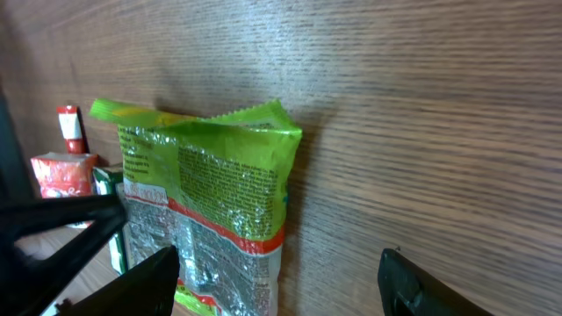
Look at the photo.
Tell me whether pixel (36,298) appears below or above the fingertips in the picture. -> below
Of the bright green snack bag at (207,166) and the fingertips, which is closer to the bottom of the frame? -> the fingertips
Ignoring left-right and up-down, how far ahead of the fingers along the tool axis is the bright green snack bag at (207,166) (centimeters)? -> 5.9 cm
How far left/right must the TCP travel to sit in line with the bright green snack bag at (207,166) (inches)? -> 1.4 in left
